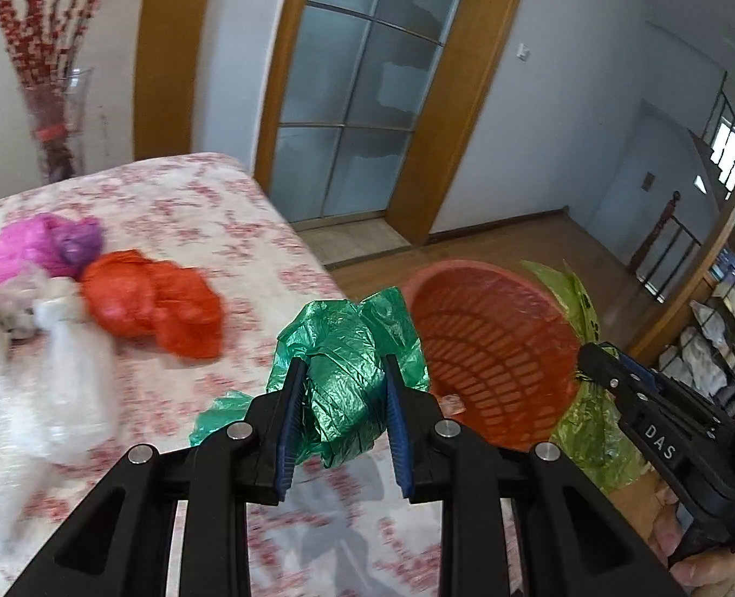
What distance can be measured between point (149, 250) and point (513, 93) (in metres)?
1.808

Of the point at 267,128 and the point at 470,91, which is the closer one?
the point at 267,128

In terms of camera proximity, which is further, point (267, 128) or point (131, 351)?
point (267, 128)

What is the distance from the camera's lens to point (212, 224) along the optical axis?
31.1cm

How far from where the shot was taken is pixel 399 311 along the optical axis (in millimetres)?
141

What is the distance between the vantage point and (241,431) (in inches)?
2.92

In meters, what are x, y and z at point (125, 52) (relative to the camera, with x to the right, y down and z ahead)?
(-0.528, -0.544, 0.438)

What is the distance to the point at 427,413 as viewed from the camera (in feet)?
0.286

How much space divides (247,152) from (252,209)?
64.1 cm

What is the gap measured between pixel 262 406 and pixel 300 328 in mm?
44

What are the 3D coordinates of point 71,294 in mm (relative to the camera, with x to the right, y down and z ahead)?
(-189, 0, 152)

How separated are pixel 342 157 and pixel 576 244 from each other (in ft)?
8.803

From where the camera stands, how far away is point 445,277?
0.389 m

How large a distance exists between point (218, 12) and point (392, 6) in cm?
84.7

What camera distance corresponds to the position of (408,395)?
93 millimetres

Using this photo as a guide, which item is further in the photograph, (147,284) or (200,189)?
(200,189)

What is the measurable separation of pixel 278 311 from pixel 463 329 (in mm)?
299

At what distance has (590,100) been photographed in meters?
1.959

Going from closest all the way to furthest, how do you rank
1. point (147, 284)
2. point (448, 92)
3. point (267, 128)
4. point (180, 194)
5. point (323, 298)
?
point (147, 284)
point (323, 298)
point (180, 194)
point (267, 128)
point (448, 92)

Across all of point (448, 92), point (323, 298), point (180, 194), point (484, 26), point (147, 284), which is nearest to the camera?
point (147, 284)

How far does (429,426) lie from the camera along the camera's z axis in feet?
0.270

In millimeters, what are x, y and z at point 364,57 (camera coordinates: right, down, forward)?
(6, -994, 1126)

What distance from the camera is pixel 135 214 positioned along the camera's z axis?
0.284 metres
